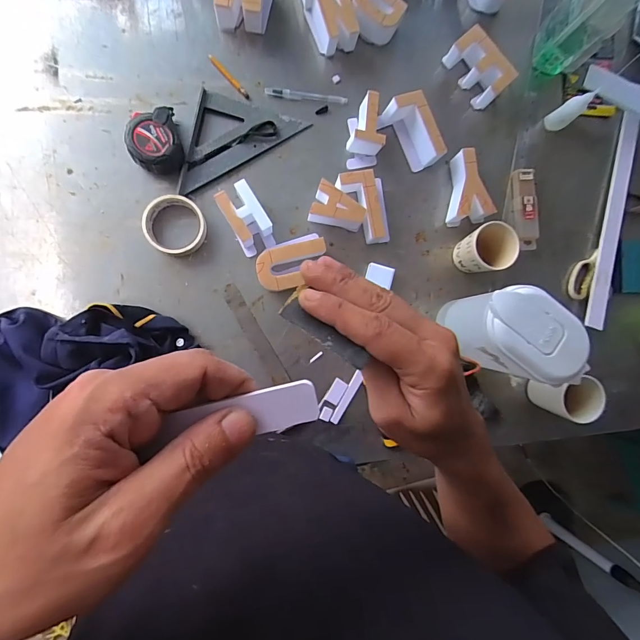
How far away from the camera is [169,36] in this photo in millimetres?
600

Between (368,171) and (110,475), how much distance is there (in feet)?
1.854

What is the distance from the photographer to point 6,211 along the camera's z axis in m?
0.559

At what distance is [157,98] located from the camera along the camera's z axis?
59.5cm

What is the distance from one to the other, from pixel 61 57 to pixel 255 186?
1.170ft

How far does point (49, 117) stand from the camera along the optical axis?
22.58 inches

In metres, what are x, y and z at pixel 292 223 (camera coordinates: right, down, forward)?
(-0.046, -0.162, 0.615)

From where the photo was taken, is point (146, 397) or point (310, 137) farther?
point (310, 137)

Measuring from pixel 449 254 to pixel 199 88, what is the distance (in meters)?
0.505

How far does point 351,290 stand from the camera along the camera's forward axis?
217 mm

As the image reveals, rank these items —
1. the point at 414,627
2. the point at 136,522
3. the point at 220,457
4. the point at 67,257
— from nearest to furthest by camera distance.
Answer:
the point at 136,522
the point at 220,457
the point at 414,627
the point at 67,257

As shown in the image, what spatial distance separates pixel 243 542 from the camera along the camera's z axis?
0.903ft

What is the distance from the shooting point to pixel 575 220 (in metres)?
0.702

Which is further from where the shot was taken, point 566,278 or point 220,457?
point 566,278

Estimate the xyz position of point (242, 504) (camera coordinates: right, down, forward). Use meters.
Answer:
(-0.066, 0.157, 0.312)

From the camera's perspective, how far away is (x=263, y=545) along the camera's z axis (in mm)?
272

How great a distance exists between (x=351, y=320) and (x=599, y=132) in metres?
0.828

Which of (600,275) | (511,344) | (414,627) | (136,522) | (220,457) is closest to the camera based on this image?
(136,522)

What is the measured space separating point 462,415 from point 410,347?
0.066 m

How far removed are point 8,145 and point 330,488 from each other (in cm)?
68.5

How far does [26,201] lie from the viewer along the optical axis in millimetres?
564

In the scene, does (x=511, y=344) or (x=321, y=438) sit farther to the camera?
(x=321, y=438)

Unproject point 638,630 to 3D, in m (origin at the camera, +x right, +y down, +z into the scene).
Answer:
(0.883, 0.861, 1.018)
